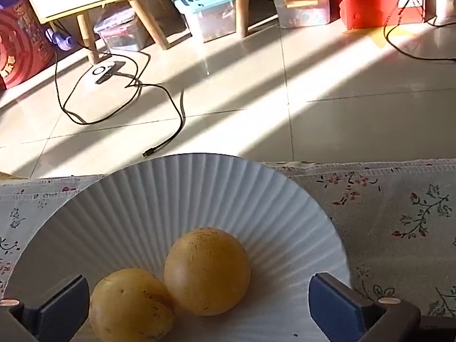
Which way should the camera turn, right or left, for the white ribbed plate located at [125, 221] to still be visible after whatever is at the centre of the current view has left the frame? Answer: Left.
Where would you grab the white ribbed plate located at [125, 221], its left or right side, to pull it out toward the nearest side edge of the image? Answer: Left.
